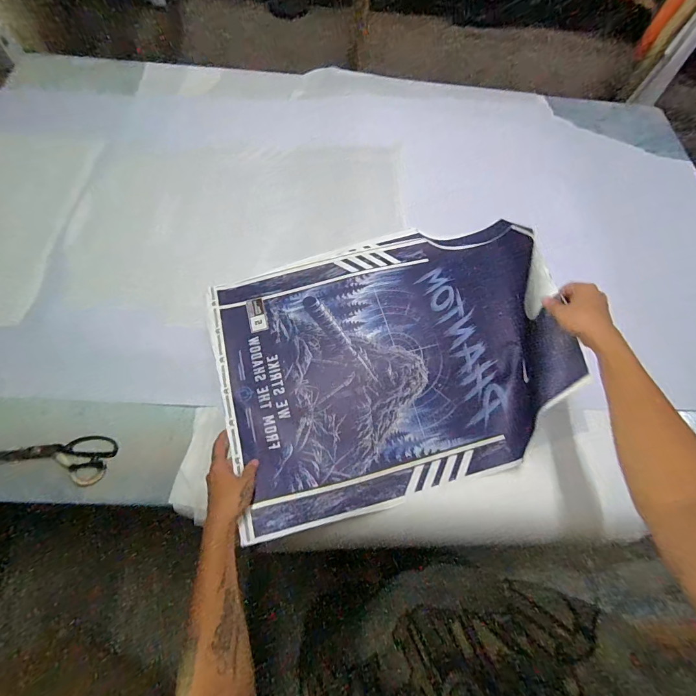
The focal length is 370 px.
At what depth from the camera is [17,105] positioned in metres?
1.07

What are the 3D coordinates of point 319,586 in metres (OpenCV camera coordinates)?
(-0.043, 0.353, 0.546)

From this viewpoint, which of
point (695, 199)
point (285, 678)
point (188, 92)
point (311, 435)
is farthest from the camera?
point (188, 92)

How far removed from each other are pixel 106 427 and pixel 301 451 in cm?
35.7

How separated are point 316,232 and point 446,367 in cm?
49.2

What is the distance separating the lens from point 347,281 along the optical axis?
0.79 m

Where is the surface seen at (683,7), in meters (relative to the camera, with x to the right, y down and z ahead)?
(1.178, -1.196, 1.296)

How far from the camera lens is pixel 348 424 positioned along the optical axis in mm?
677

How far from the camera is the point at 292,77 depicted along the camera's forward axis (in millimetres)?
1203

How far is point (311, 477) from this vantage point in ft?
2.05

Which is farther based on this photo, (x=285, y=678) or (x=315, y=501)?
(x=315, y=501)

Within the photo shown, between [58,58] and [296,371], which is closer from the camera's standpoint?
[296,371]

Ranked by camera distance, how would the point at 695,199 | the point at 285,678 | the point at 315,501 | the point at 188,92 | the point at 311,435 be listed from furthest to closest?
the point at 188,92
the point at 695,199
the point at 311,435
the point at 315,501
the point at 285,678

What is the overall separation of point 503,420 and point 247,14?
5.696ft

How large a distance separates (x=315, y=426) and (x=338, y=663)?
0.34 metres

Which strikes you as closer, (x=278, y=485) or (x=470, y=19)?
(x=278, y=485)

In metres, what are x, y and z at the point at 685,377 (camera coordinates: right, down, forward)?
(0.886, 0.077, 0.969)

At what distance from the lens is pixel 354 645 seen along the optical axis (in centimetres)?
52.2

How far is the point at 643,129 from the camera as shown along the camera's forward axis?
114.6cm

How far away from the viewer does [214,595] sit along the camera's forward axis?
16.61 inches

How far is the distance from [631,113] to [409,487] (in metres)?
1.32

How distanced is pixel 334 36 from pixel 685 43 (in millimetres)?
1294

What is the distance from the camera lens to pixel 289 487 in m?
0.61
